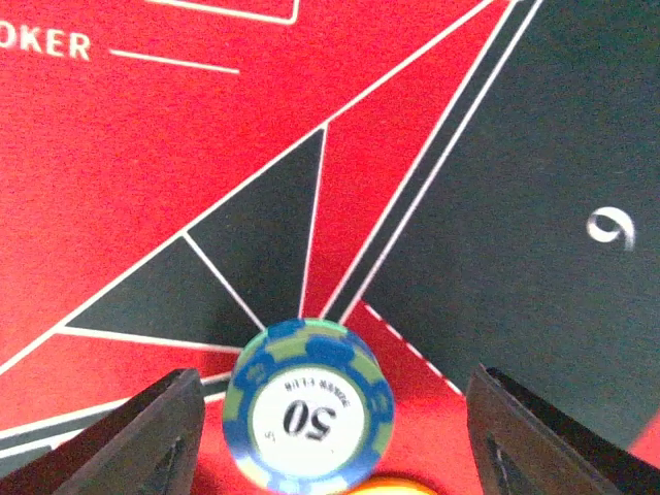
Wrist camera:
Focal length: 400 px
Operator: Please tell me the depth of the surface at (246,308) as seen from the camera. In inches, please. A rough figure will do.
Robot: About 4 in
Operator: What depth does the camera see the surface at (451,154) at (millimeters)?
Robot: About 98 mm
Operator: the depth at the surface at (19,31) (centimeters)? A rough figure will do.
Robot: About 9 cm
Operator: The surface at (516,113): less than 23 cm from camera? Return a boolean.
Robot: True
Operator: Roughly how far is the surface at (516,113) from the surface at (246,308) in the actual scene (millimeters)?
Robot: About 82 mm
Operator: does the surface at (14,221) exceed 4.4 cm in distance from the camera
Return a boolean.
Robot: True
